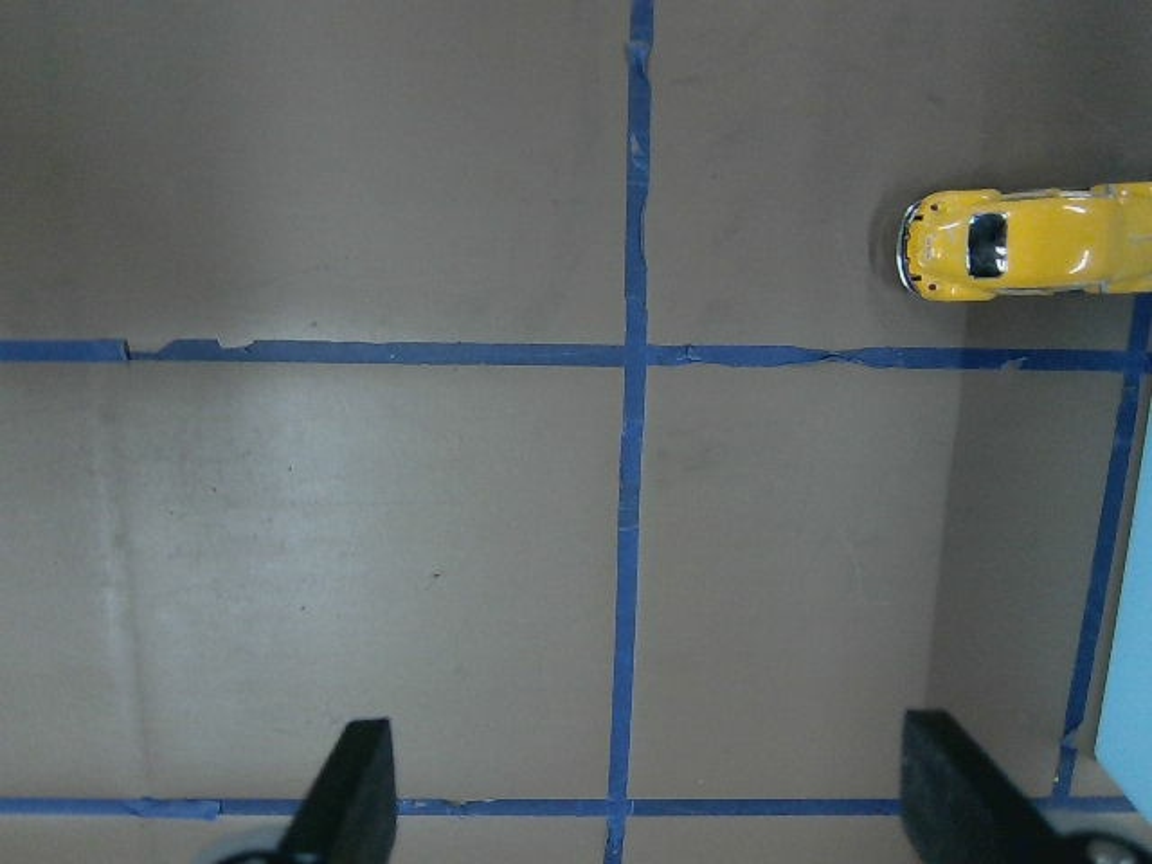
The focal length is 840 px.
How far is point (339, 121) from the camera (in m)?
0.36
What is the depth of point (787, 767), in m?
0.44
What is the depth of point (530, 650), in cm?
42.2
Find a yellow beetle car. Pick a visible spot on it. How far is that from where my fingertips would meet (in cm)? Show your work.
Where the fingertips would meet: at (641, 733), depth ≈ 16.0 cm
Yellow beetle car: at (981, 243), depth ≈ 35.2 cm
Forward = object depth − fingertip depth = 35.2 − 16.0 = 19.2 cm
Right of the fingertips ≈ 15.7 cm
Down from the fingertips ≈ -13.7 cm
Total distance = √(forward² + right² + down²) = √(19.2² + 15.7² + (-13.7)²) = 28.3 cm
